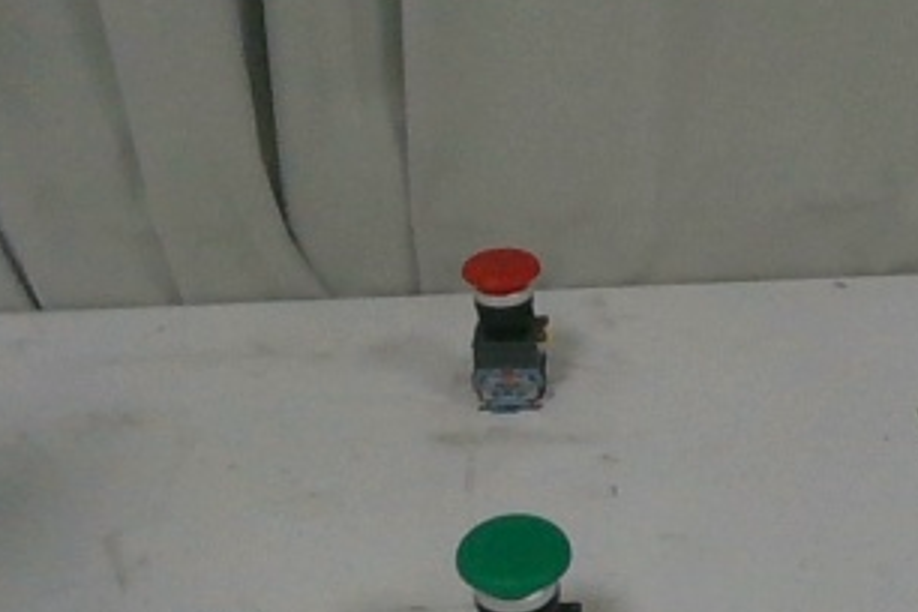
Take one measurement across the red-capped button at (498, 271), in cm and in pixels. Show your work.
Physical size ≈ 3.6 cm
Endpoints: (463, 271), (538, 271)
Size in pixels = 538 - 463 = 75 px
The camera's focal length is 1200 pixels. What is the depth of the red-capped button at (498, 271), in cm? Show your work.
Distance from the camera = focal length × physical size / size in pixels = 1200 × 3.6 / 75 = 57.6 cm
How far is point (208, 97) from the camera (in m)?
0.617
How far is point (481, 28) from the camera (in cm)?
60.8
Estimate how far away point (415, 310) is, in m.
0.706
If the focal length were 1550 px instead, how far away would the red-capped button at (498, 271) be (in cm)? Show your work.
Distance from the camera = focal length × physical size / size in pixels = 1550 × 3.6 / 75 = 74.4 cm
